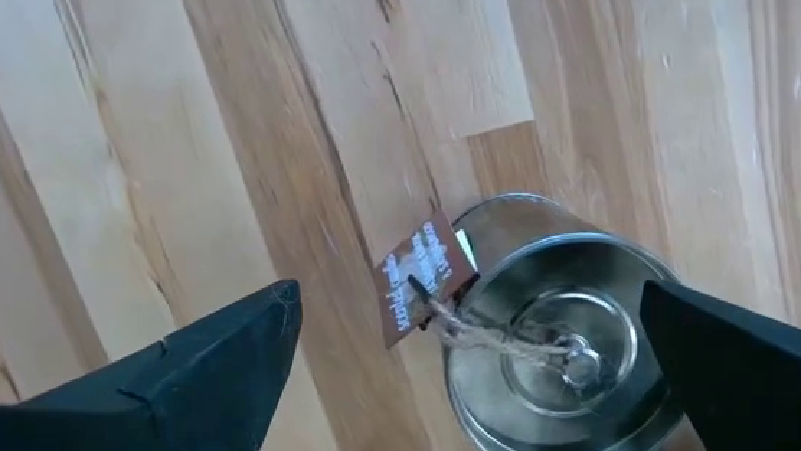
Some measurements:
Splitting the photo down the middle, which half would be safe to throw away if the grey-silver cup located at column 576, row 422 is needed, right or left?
left

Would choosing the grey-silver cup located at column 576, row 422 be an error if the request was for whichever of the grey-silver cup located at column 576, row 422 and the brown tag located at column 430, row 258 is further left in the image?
yes

